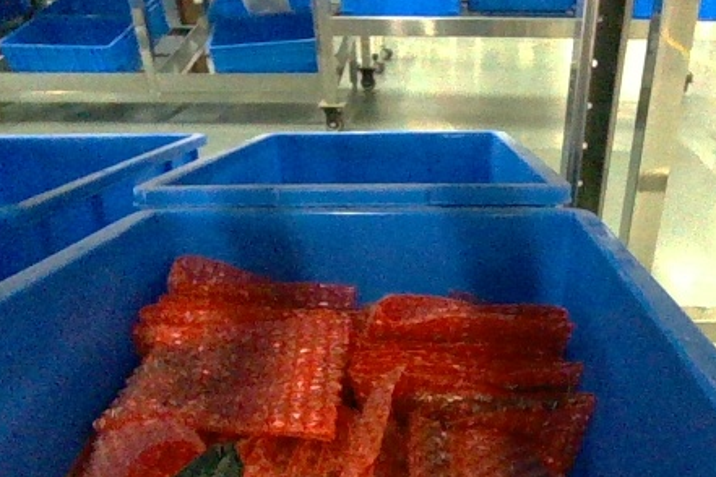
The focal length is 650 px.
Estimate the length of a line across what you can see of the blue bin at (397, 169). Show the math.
True size ≈ 35.4 cm
Edge pixels: (169, 173), (547, 167)
Apparent size = √((547 - 169)² + (173 - 167)²) = 378 px
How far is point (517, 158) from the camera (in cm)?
71.4
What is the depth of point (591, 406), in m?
0.405
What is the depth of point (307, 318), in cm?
44.3
